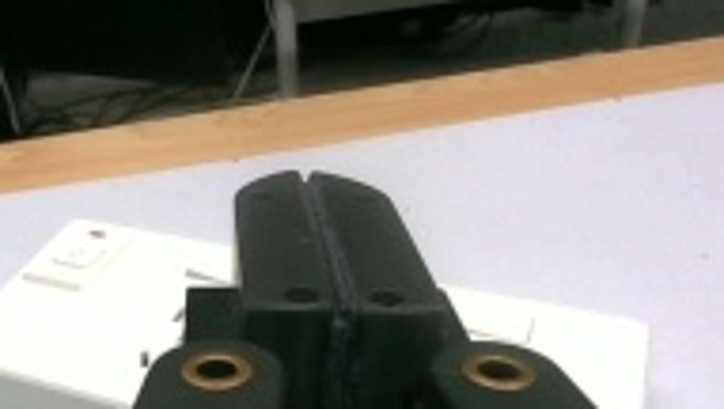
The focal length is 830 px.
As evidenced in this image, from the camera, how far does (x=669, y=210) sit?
0.371m

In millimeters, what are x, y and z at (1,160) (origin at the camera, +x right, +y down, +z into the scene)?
(-213, -27, 468)

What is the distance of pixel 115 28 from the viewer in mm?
2079

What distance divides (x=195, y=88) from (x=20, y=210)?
184.8 centimetres

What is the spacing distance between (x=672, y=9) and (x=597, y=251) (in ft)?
8.103

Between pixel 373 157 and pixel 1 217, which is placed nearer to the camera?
pixel 1 217

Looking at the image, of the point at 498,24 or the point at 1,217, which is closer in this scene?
the point at 1,217

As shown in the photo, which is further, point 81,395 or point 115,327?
point 115,327

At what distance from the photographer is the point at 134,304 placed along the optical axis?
0.276m

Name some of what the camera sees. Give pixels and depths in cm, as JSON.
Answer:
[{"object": "power strip", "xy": [70, 331], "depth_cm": 26.4}]

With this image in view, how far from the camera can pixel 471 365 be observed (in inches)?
3.18

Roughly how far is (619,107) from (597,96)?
0.181ft

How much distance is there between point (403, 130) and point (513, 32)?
7.106 ft

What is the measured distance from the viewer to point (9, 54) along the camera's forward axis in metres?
2.044

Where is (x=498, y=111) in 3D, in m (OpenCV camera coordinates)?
(0.076, -0.052, 0.497)

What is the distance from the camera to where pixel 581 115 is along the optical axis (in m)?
0.450

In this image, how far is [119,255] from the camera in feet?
0.984

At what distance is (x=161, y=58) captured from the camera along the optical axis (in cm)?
212.8
